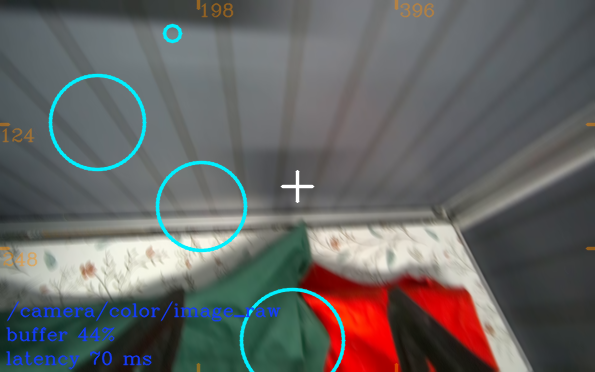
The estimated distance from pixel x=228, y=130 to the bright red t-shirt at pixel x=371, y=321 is twenty-eight centimetres.
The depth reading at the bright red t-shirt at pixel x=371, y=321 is twenty-six centimetres.
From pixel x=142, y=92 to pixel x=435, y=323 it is twenty-five centimetres.
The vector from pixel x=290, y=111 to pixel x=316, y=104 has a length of three centimetres.
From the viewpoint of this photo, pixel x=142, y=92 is nineteen centimetres away.
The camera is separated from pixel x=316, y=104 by twenty-one centimetres.
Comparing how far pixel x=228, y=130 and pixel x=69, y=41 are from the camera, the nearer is pixel x=69, y=41.
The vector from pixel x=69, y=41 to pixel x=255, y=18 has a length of fourteen centimetres.
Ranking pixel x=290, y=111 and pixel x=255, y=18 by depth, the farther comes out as pixel x=290, y=111.
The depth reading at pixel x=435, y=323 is seven centimetres.
